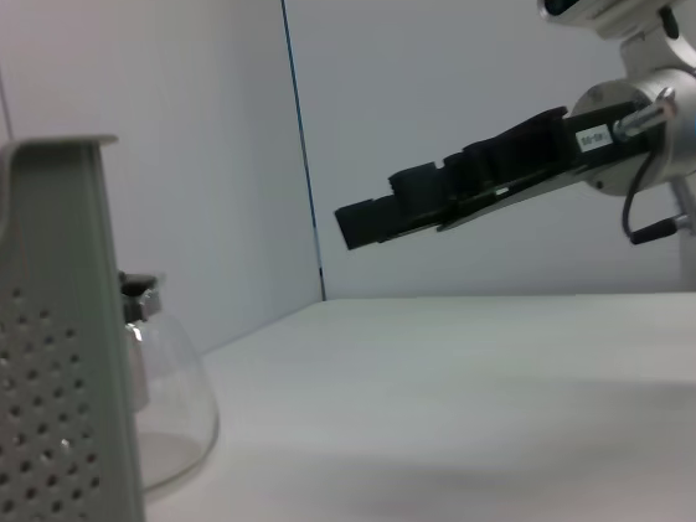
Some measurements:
I'd like the distance from the camera to point (689, 455).
39.2 centimetres

Has the bin wall located at (27, 372) got more than 10 centimetres of space between it and the camera? (yes/no)
yes

Is the teapot located at (170, 394) located more distant from the camera compared to point (35, 429)? (yes/no)
yes

Depth reading at point (143, 384)?
42.5 centimetres

What is the true 3D distance from the teapot located at (170, 394) to the bin wall located at (27, 372)?
18.0 centimetres

